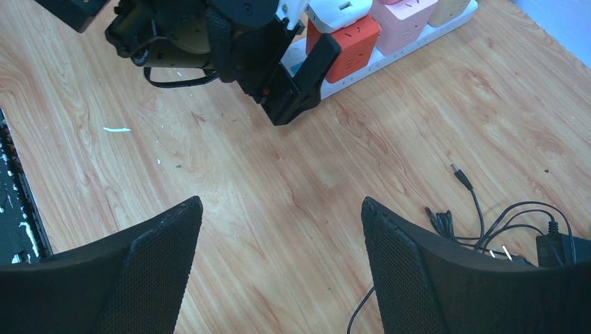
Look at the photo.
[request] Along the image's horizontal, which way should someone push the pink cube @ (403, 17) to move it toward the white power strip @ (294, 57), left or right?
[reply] Left
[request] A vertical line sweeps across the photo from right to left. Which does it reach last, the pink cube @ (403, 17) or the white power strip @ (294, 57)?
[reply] The white power strip
